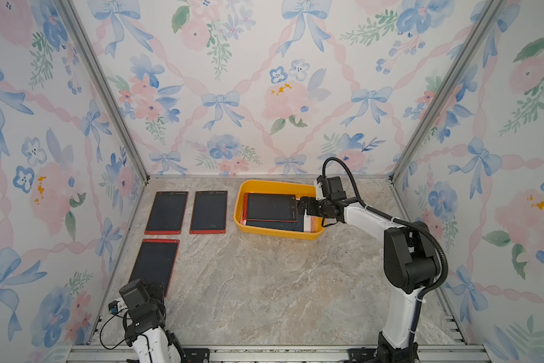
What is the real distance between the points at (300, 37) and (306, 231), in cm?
66.7
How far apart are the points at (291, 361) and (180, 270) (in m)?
0.468
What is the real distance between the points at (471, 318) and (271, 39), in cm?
109.0
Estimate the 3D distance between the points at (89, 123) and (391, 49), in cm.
101.4
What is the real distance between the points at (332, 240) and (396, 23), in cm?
73.6
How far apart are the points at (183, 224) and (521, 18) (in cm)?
120.6
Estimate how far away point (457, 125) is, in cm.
88.9
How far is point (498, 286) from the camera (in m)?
0.733
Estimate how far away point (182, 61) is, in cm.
87.0
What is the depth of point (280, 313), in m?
0.847
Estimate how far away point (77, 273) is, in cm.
79.7
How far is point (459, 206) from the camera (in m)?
0.888
